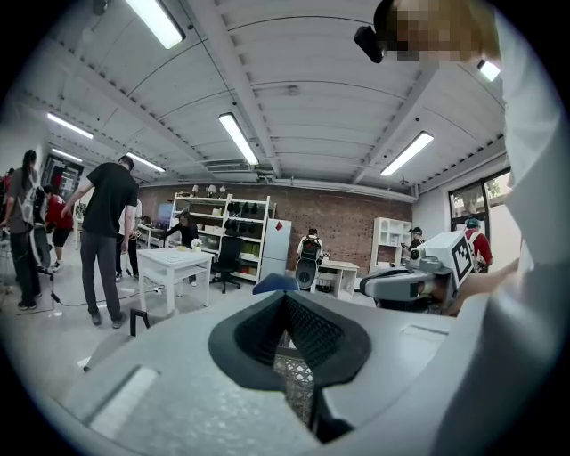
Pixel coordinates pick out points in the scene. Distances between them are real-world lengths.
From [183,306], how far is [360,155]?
391.2cm

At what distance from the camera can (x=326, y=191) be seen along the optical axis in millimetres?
3370

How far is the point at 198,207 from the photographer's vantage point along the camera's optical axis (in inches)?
151.53

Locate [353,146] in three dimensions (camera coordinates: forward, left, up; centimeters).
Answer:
(204.8, -126.7, 140.9)

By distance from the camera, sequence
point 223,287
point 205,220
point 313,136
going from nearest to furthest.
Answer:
point 313,136
point 223,287
point 205,220

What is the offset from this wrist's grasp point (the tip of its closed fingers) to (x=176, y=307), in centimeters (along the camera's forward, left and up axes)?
(125.7, 144.8, -108.0)

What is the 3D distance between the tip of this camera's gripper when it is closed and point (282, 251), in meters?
2.69

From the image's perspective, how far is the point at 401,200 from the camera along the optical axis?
9.730ft

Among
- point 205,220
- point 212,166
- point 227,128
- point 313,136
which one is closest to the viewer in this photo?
point 227,128

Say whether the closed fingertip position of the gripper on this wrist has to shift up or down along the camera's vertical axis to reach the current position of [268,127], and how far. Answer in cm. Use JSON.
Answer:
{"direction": "up", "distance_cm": 166.5}

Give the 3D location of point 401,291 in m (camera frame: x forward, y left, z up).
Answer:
(0.123, -0.146, -0.083)

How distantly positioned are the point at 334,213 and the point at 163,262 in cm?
339.0

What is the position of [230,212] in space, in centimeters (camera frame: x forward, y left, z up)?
(305.2, 124.2, 29.2)

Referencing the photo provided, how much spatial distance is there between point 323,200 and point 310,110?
2184 millimetres

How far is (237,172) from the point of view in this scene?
3.11 m

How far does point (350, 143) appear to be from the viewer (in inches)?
78.61

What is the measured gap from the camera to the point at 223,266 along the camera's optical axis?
7.781ft

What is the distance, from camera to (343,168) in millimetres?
2839

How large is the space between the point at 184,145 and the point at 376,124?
359.8 centimetres

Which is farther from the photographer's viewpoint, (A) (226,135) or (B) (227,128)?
(A) (226,135)

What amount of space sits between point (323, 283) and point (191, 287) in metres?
2.83

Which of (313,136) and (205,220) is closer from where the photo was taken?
(313,136)

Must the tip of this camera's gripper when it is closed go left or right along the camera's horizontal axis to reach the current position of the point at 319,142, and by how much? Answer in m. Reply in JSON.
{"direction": "right", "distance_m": 0.651}

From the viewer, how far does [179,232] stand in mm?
3161

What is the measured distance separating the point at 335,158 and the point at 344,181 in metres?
1.15

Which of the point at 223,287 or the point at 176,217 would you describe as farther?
the point at 176,217

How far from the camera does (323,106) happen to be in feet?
4.55
